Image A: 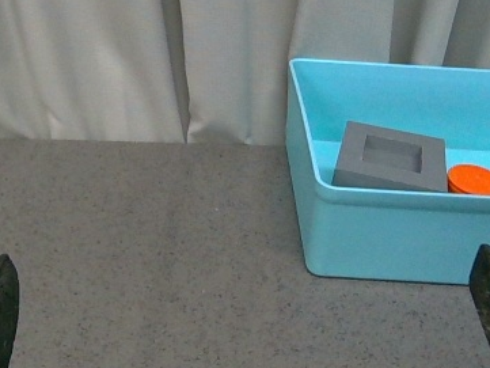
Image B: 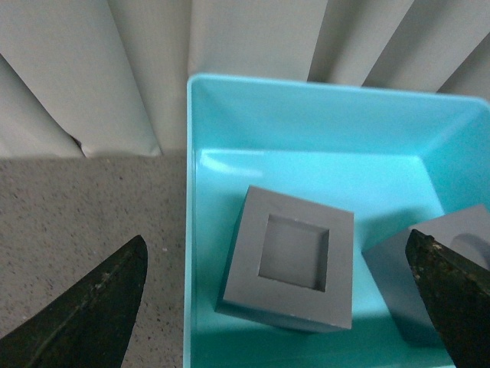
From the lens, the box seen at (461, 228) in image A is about 43.9 cm away.
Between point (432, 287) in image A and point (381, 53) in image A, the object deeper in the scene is point (381, 53) in image A.
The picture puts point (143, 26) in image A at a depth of 55.1 cm.
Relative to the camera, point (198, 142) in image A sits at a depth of 64.1 cm.
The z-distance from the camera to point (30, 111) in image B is 25.7 cm.
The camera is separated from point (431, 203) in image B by 37.9 cm.
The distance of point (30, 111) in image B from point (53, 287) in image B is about 15.1 cm.
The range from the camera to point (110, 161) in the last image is 32.9 cm.
